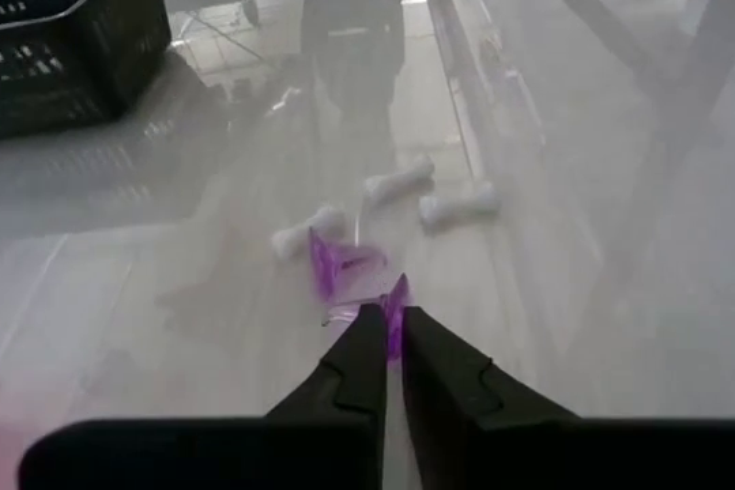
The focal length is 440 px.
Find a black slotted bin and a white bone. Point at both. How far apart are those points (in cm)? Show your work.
Black slotted bin: pixel (33, 66), depth ≈ 18.8 cm
White bone: pixel (327, 222), depth ≈ 14.4 cm
Gap across the image ≈ 14.8 cm
Depth gap = 18.8 - 14.4 = 4.4 cm
Total distance = sqrt(gap across the image^2 + depth gap^2) = sqrt(14.8^2 + 4.4^2) = 15.4 cm
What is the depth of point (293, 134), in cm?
18.5
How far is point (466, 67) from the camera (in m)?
0.196
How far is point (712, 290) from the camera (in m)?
0.109
